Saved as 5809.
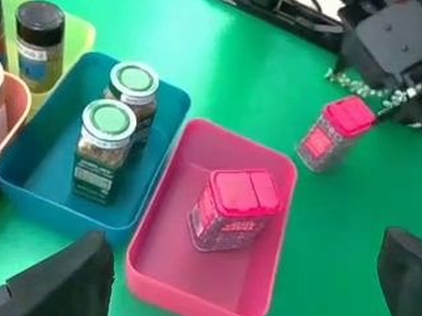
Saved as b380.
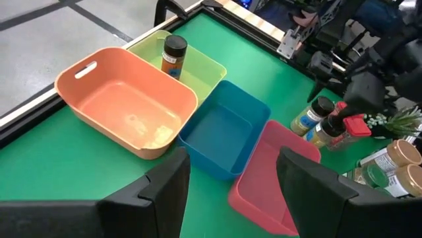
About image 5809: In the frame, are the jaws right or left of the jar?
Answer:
right
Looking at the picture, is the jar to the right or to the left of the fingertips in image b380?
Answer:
right
